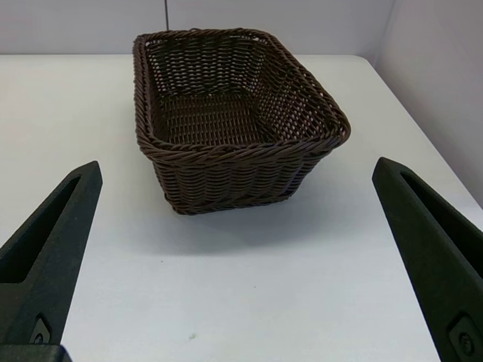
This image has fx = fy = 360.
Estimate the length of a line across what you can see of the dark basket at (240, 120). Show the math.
Physical size ~ 19.2 cm
Opposite edges: (136, 128), (334, 101)
Size in pixels = sqrt((334 - 136)**2 + (128 - 101)**2) = 200 px
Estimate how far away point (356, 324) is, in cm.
27.1
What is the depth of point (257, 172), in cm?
31.5
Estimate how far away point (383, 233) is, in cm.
34.0
